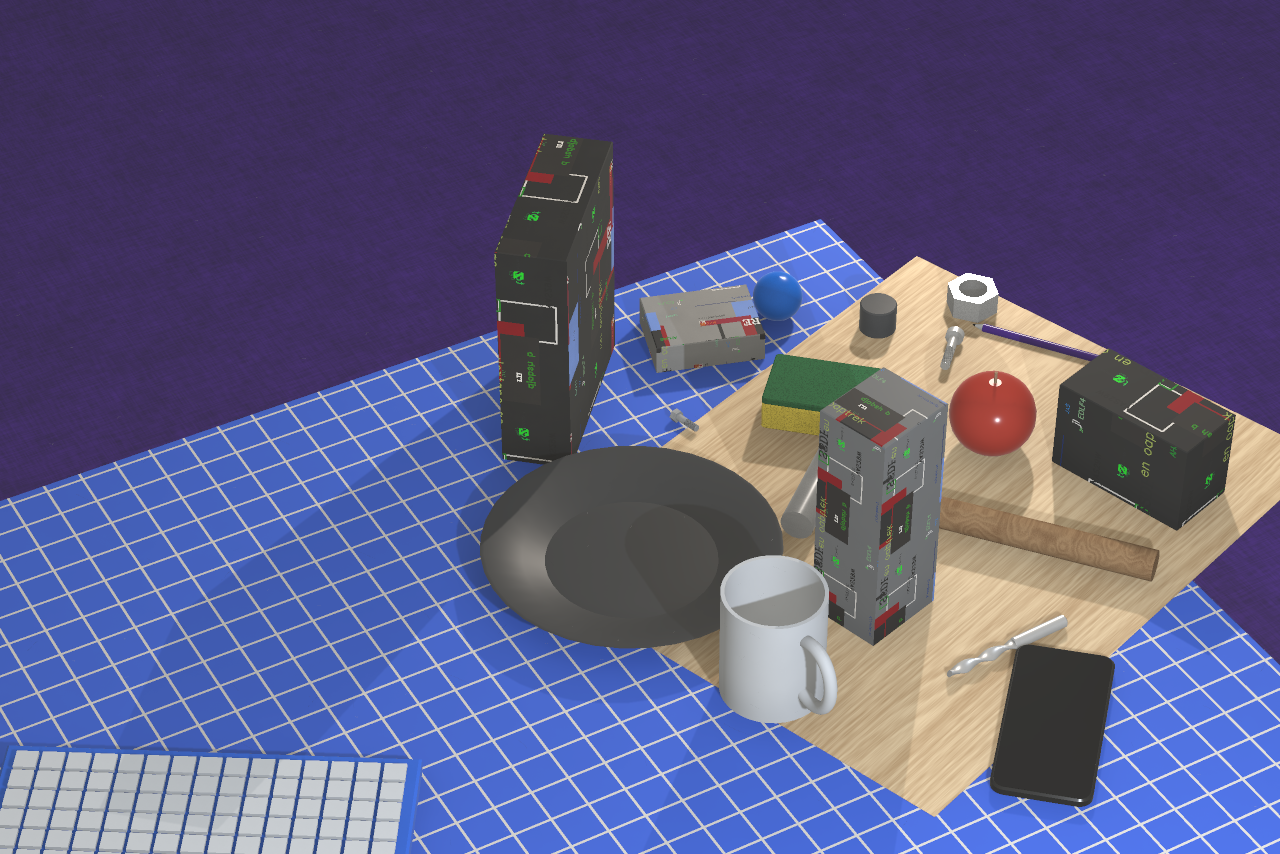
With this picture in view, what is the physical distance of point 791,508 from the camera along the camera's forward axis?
8.269ft

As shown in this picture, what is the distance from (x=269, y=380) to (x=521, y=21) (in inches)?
33.63

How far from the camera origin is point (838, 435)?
2344 mm

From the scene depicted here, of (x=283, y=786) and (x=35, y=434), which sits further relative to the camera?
(x=35, y=434)

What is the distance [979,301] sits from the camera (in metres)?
2.73

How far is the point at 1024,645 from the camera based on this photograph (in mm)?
2425

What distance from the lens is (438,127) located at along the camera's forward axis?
14.363 ft

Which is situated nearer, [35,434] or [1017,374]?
[1017,374]

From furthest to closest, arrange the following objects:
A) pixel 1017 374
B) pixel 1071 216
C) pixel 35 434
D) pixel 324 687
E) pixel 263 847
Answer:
pixel 1071 216 → pixel 35 434 → pixel 1017 374 → pixel 324 687 → pixel 263 847

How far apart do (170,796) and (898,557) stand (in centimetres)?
55.9

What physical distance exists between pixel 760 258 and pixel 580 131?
5.213ft

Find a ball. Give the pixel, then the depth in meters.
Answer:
(777,296), 2.715 meters

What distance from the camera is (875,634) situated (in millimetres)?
2430

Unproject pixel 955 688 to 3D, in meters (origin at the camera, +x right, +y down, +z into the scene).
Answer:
(0.234, 0.194, 2.402)

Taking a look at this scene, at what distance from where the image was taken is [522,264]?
2.47m

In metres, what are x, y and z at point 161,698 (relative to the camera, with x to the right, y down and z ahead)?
(-0.354, 0.201, 2.397)

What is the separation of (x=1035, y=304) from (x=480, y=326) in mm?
697

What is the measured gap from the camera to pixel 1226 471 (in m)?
2.56

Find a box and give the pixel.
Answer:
[879, 503]
